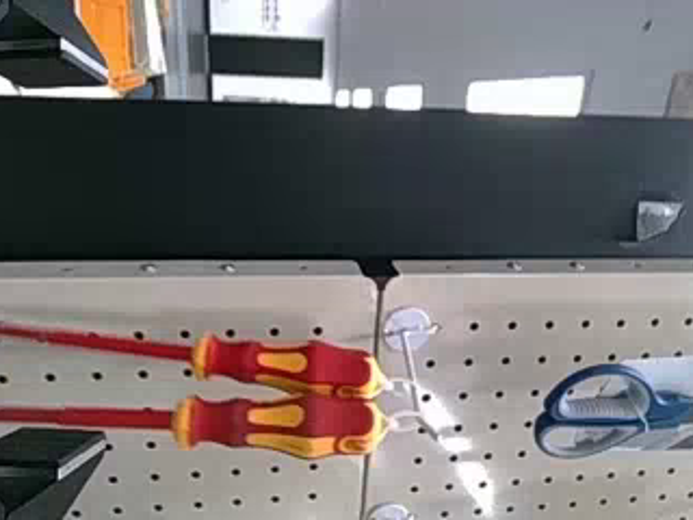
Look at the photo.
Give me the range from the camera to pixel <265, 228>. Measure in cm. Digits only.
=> 32.4
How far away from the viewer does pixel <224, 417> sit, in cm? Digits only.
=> 21.9
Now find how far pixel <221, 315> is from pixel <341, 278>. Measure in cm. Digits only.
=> 8.1
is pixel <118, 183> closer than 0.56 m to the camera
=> yes
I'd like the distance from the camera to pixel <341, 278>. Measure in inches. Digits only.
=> 12.1
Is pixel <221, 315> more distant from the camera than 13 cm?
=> yes
